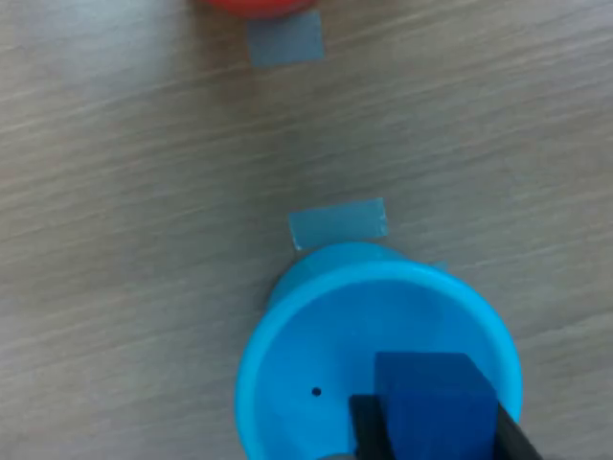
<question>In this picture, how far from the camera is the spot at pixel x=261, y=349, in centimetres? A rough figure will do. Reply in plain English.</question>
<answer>The spot at pixel x=261, y=349 is at a depth of 20 centimetres.</answer>
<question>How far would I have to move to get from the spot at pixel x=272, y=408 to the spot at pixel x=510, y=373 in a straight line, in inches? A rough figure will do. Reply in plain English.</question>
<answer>Taking depth into account, the spot at pixel x=272, y=408 and the spot at pixel x=510, y=373 are 4 inches apart.</answer>
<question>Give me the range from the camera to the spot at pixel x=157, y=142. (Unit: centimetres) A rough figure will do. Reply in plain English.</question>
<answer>The camera sees the spot at pixel x=157, y=142 at a depth of 26 centimetres.</answer>
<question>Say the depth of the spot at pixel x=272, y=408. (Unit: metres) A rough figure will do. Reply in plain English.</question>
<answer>The camera sees the spot at pixel x=272, y=408 at a depth of 0.24 metres.</answer>
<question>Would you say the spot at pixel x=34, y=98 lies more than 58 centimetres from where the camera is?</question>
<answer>No.</answer>
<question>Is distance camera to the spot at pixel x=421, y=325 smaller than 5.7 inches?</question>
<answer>No.</answer>
